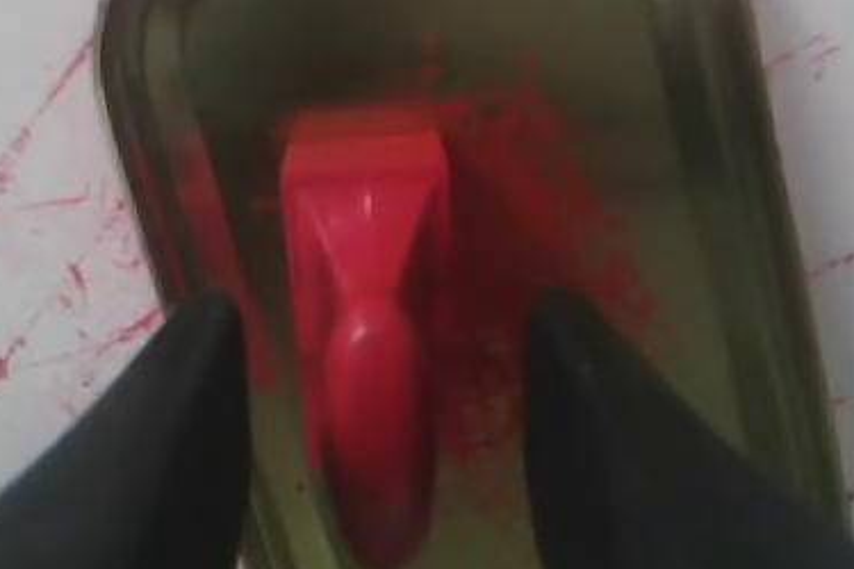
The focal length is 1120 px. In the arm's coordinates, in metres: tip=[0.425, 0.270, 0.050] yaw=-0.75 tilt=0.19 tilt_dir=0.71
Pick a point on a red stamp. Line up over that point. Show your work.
Red stamp: pixel (365, 228)
Spot straight below the gripper: (397, 442)
Error right in the picture ≈ -0.003 m
Error up in the picture ≈ 0.023 m
Picture right, in the arm's axes = (cos(yaw), sin(yaw)) = (cos(-0.75), sin(-0.75)) = (0.732, -0.682)
Picture up, in the arm's axes = (-sin(yaw), cos(yaw)) = (0.682, 0.732)
Move = error right × picture right + error up × picture up = -0.003 × (0.732, -0.682) + 0.023 × (0.682, 0.732) = (0.013, 0.019) m
New position = tip + move = (0.425, 0.270) + (0.013, 0.019) = (0.438, 0.289) m
Distance to move = √(0.013² + 0.019²) = 0.023 m
Lined up before moving (within 0.02 m)? 0.023 ≥ 0.02, so no
